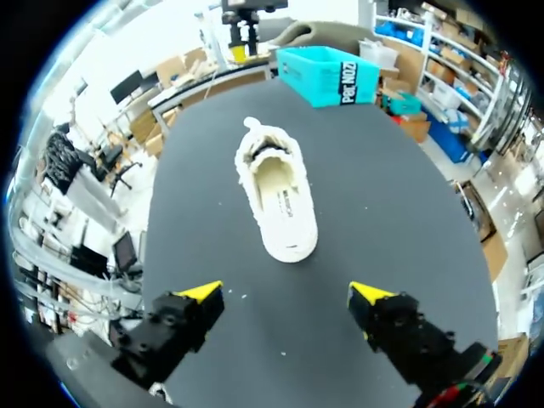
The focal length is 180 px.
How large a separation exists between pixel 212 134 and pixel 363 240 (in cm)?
44.5

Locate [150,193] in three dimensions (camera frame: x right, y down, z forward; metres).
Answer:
(-1.381, -0.250, 1.443)

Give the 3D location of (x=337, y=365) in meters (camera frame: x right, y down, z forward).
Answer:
(0.071, 0.196, 0.168)

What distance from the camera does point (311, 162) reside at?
1.082ft

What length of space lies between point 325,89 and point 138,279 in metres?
1.371

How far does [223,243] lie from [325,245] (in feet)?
0.516

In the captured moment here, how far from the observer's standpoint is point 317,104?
0.422 meters

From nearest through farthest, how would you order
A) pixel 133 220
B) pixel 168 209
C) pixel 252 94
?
pixel 168 209
pixel 252 94
pixel 133 220

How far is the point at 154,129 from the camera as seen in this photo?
1513mm

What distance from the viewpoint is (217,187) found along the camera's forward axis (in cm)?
32.7

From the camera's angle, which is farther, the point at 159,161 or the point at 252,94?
the point at 252,94

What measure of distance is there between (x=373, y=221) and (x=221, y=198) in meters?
0.267

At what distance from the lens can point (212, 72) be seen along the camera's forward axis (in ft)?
3.095

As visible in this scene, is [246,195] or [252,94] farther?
[252,94]

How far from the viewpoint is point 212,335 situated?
0.662ft

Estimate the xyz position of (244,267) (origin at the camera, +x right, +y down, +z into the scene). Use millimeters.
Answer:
(-58, 72, 249)

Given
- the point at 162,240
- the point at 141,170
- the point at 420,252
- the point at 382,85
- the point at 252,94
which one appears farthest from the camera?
the point at 141,170

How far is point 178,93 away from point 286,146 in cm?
132.1

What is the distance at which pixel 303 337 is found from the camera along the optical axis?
194 millimetres

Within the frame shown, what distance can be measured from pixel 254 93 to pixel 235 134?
0.275m

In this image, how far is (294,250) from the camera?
224 mm

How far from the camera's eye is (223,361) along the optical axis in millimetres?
181

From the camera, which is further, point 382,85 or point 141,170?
point 141,170
